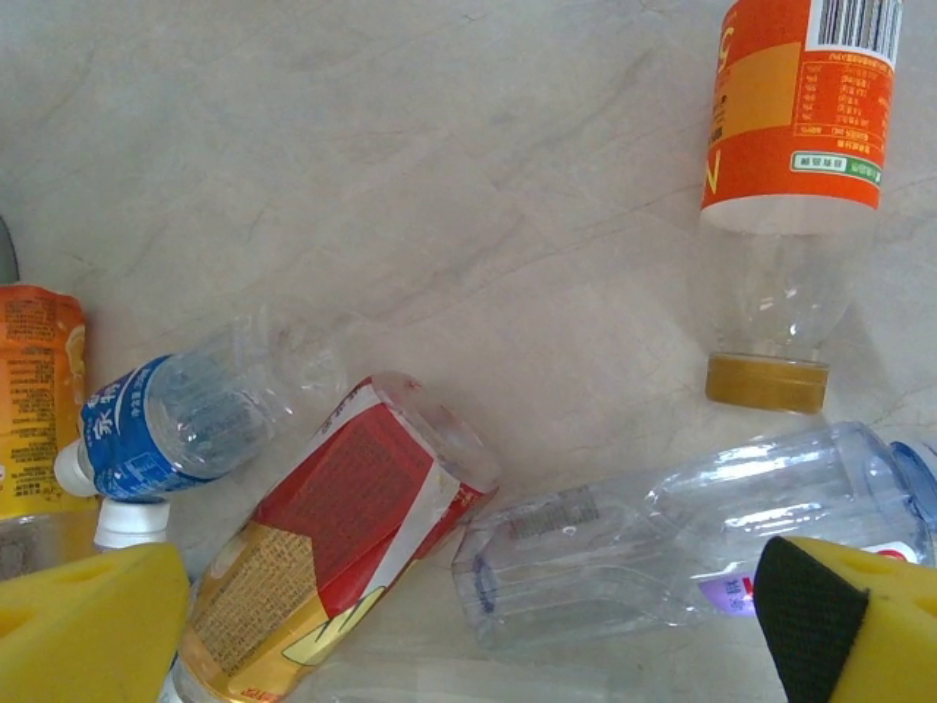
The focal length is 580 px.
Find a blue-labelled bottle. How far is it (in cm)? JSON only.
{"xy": [193, 413], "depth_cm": 24.3}
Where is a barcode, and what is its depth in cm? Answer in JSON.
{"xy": [867, 25], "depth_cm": 18.7}
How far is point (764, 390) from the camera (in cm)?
19.9
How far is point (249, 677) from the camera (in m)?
0.22
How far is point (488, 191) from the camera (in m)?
0.28
